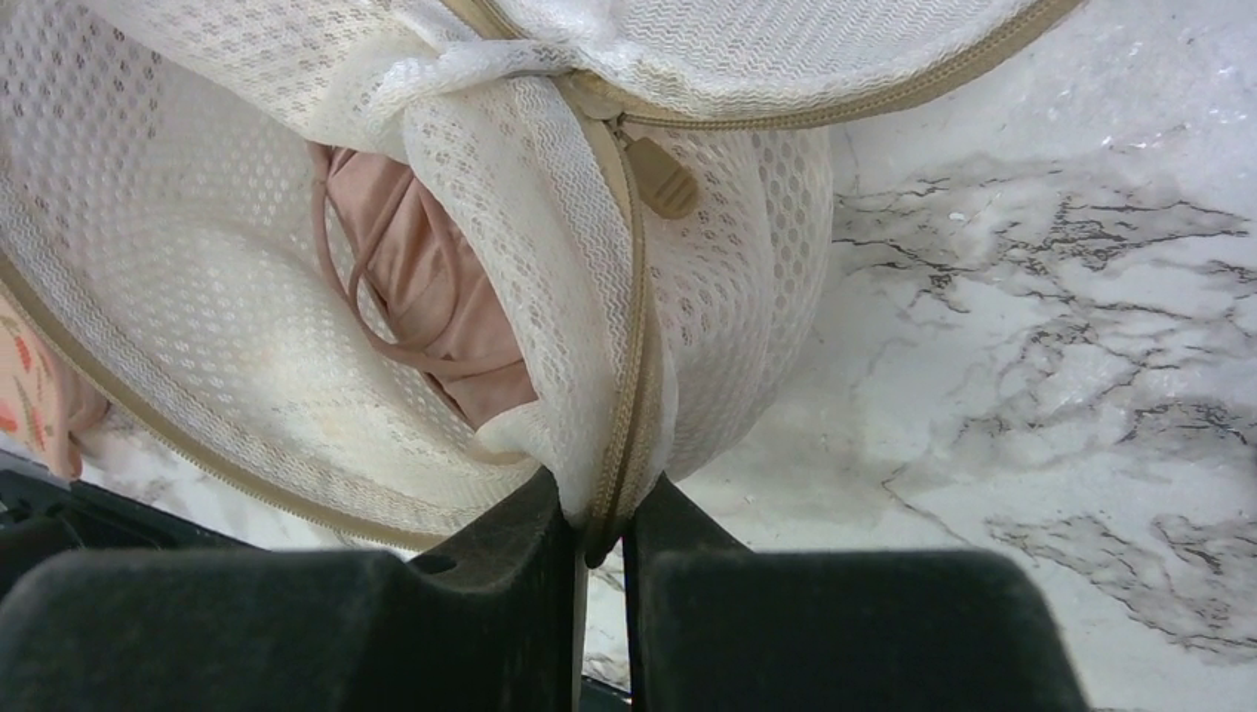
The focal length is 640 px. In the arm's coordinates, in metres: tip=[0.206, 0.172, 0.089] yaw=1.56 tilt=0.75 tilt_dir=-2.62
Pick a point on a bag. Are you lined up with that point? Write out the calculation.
Bag: pixel (604, 125)
Going straight down, the gripper lands at: (710, 362)
Gap right in the picture ≈ 0.005 m, after correcting for the viewing angle (in raw pixels, the point is left of the landing spot)
Gap up in the picture ≈ 0.068 m
Picture right, in the arm's axes = (cos(yaw), sin(yaw)) = (cos(1.56), sin(1.56)) = (0.011, 1.000)
Picture up, in the arm's axes = (-sin(yaw), cos(yaw)) = (-1.000, 0.011)
Move = gap right × picture right + gap up × picture up = 0.005 × (0.011, 1.000) + 0.068 × (-1.000, 0.011) = (-0.068, 0.006) m
Target = tip + move = (0.206, 0.172) + (-0.068, 0.006) = (0.138, 0.178) m
Distance to move = √((-0.068)² + 0.006²) = 0.068 m
Lined up (within 0.02 m)? 0.068 ≥ 0.02, so no
